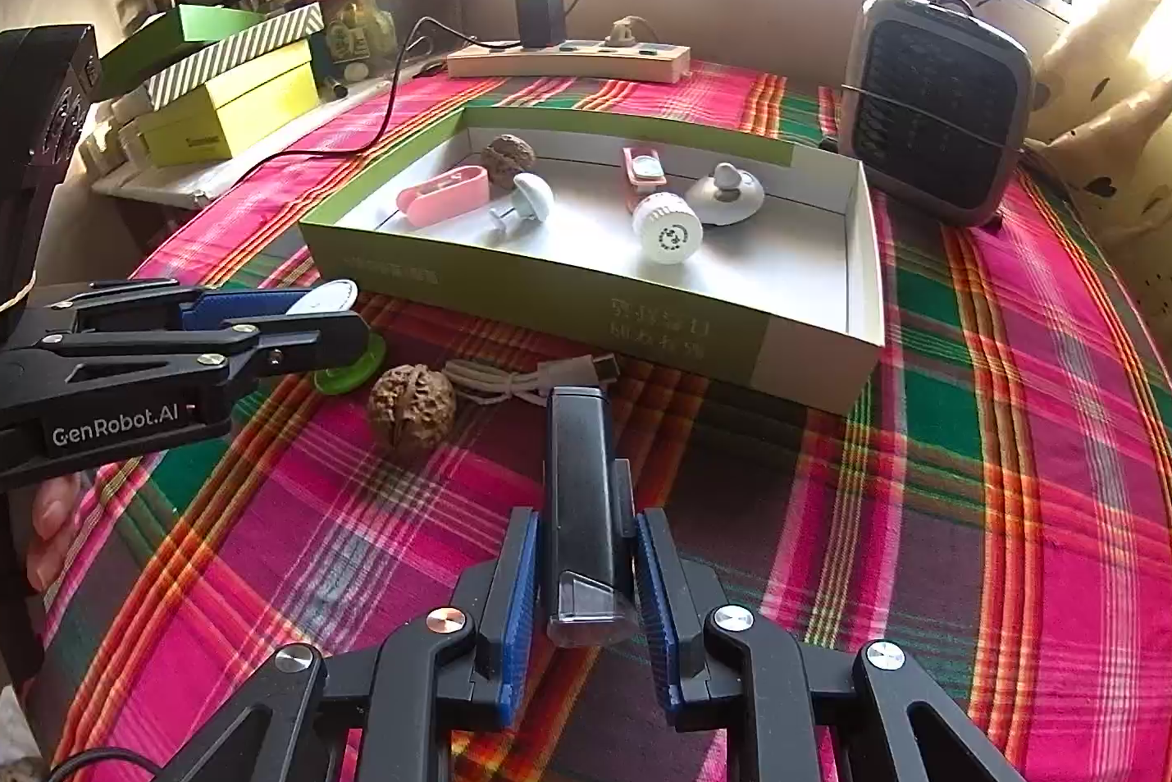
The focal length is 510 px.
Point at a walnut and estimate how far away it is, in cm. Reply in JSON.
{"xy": [410, 406], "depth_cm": 14.6}
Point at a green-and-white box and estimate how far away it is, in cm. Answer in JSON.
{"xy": [811, 273], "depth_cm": 20.4}
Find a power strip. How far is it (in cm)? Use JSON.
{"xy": [647, 62], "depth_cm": 38.8}
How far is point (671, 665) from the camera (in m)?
0.070
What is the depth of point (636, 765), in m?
0.098
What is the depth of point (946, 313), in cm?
19.0
